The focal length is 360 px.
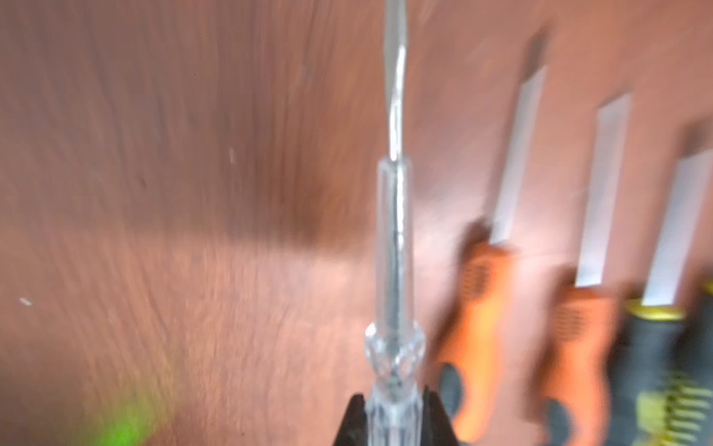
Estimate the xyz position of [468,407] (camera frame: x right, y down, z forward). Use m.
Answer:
(0.048, 0.073, 0.152)

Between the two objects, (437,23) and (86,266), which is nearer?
(437,23)

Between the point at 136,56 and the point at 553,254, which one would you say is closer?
the point at 136,56

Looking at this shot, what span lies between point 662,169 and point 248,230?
164 millimetres

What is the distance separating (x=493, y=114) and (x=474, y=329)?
0.079 meters

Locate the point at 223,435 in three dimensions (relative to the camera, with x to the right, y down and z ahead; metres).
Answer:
(-0.060, 0.091, 0.182)

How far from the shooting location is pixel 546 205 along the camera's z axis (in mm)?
136

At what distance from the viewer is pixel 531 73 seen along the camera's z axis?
11.7 centimetres

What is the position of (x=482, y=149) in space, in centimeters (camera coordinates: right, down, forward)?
(4.8, -2.6, 12.8)

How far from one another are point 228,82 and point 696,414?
9.07 inches

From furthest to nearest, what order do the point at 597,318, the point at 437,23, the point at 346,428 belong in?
1. the point at 597,318
2. the point at 437,23
3. the point at 346,428

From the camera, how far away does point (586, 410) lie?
0.485 ft

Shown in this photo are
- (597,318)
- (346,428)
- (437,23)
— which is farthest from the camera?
(597,318)

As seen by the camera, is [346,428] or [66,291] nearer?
[346,428]

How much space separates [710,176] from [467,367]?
12.3 centimetres

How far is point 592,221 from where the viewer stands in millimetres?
138

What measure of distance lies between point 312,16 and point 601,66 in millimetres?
102

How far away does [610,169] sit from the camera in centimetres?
12.9

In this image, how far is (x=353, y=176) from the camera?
0.436ft

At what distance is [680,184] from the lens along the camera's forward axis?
130 millimetres

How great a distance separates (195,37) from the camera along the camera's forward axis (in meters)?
0.117

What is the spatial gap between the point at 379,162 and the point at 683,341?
16.1 centimetres

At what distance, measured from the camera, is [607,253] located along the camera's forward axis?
143mm
